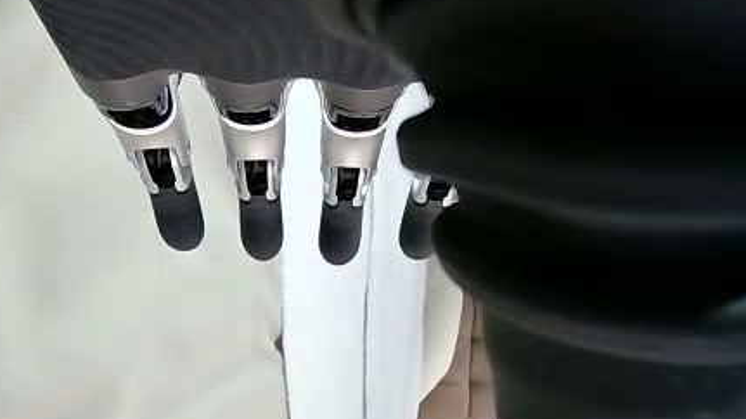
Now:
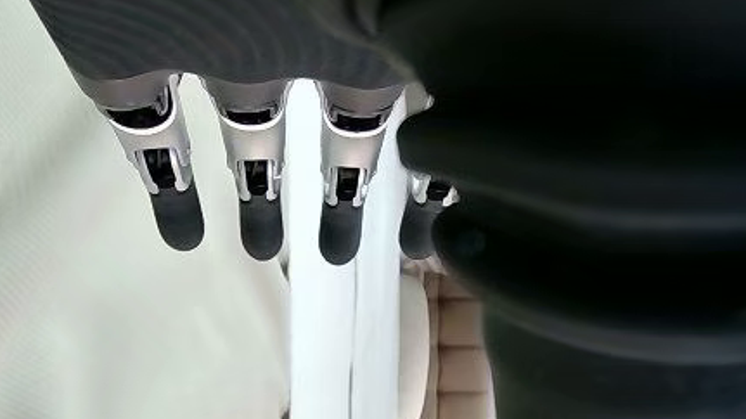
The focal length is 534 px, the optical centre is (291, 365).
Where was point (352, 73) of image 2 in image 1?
on the gripper
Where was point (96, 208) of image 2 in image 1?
[26, 89]
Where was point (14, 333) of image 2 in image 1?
out of view
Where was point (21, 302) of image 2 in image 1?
out of view
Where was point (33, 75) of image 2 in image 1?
out of view
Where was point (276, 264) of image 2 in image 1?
hidden
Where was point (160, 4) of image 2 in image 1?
on the gripper
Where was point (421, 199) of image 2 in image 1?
on the gripper
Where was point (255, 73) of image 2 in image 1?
on the gripper
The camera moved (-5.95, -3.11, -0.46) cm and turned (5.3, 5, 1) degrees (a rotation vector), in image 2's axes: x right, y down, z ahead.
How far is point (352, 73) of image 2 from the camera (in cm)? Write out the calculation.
Match in image 1: it moves with the camera, so can't triangulate
Depth ≈ 7.9 cm
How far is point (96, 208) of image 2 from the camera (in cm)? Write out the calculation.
Match in image 1: (26, 89)
Lens distortion: small
With the camera's turn undone = (26, 89) rotated by (-5.3, -5, -1) degrees = (-26, 142)
Shift in x = -26 − 96 = -122 px
Pixels from centre = -26 − 291 = -317 px
Depth = (focal length × move right − pixels from centre × move ahead) / shift = (534 × (-5.95) − (-317) × (-0.46)) / (-122) = (-3177.3 − 145.82) / (-122) = -3323.12 / (-122) = 27.2 cm
